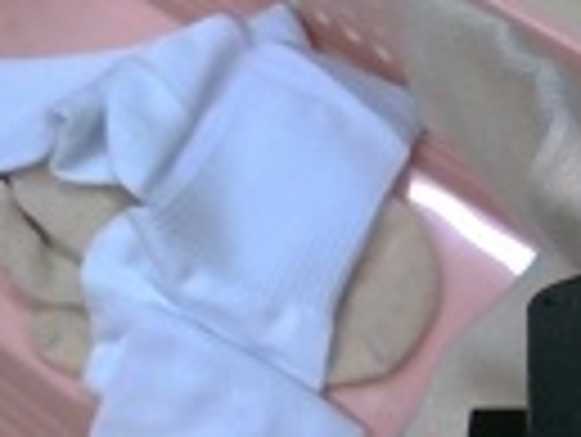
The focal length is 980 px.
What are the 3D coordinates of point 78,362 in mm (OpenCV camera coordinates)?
(-70, 50, 362)

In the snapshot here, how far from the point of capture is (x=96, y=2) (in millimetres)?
446

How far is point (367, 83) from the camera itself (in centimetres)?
38.0

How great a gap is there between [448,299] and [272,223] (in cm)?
6.7

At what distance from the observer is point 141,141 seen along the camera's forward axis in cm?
36.2

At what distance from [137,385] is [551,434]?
27.3 cm

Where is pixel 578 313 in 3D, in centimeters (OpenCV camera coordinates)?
(3.1, 1.0, 10.2)

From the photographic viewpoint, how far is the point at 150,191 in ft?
1.174

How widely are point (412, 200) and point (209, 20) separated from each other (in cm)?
10.4

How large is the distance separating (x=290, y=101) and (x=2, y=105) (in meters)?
0.116

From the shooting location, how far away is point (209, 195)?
355 millimetres

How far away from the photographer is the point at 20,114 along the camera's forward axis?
41.1 centimetres

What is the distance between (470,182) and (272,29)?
98 mm

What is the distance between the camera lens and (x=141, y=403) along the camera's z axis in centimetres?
33.6

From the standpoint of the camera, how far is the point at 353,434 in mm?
325

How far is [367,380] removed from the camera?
339 mm

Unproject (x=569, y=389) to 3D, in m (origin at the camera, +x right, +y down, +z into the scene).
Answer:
(0.024, 0.015, 0.081)
